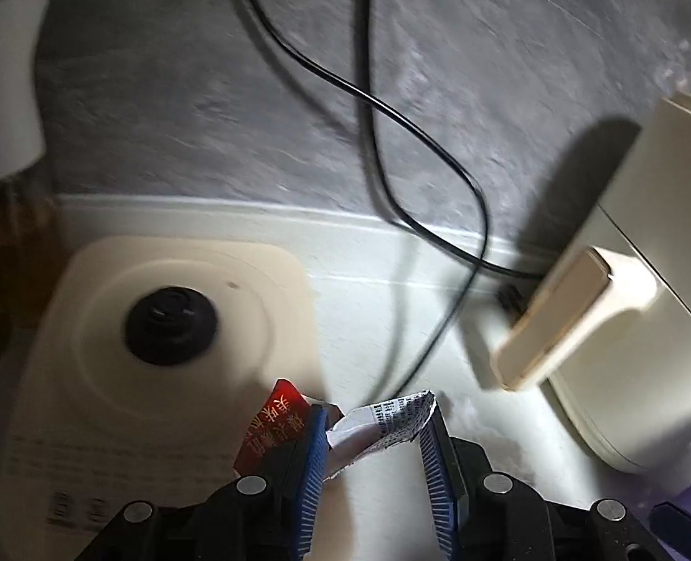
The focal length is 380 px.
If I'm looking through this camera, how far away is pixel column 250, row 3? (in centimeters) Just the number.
17
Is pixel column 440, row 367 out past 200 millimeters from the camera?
Yes
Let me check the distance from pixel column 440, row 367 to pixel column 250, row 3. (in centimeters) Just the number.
27
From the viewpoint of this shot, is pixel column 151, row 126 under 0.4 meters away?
Yes
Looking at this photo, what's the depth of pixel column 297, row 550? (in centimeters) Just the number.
6
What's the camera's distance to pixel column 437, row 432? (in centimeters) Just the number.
10
